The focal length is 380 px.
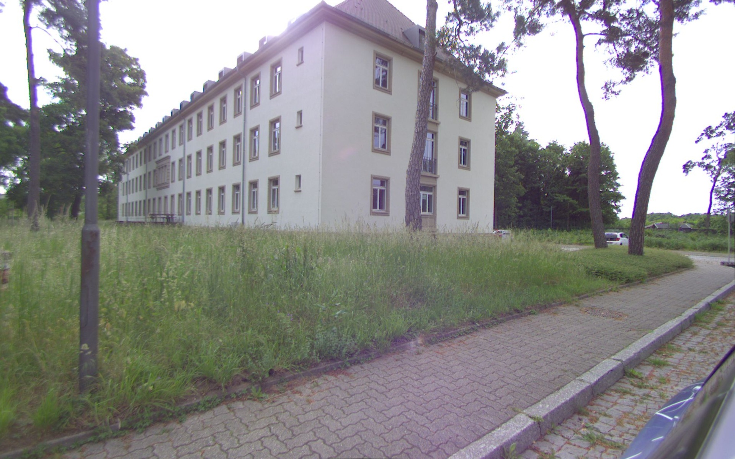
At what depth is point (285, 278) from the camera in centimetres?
485

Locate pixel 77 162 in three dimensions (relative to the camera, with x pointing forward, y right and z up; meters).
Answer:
(41.20, -30.89, 6.55)

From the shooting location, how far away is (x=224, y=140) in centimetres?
2990

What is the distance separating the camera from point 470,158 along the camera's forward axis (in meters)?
28.0

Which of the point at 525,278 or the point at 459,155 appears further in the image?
the point at 459,155

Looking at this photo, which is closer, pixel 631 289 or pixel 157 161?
pixel 631 289

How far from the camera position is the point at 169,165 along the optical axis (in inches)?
1661

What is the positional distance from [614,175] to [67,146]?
77775 millimetres

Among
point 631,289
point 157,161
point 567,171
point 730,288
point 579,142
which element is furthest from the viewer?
point 567,171

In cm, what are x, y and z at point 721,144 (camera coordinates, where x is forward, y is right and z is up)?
(5626, 5305, 1145)

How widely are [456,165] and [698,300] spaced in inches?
773

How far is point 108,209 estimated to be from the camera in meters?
76.1

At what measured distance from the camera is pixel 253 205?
26.5 metres

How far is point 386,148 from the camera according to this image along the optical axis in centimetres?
2262

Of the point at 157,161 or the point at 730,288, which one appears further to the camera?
the point at 157,161

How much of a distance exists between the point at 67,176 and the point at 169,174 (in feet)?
31.7

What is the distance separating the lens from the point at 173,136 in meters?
42.1

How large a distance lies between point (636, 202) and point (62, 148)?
177ft

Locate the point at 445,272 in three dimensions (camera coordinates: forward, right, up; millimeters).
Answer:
(7036, 1538, -841)

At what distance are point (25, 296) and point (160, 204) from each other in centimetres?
4748

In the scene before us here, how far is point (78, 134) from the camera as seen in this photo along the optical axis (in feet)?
130

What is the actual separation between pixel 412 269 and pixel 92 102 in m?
4.40

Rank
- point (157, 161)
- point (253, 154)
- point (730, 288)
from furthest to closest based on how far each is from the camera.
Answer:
1. point (157, 161)
2. point (253, 154)
3. point (730, 288)
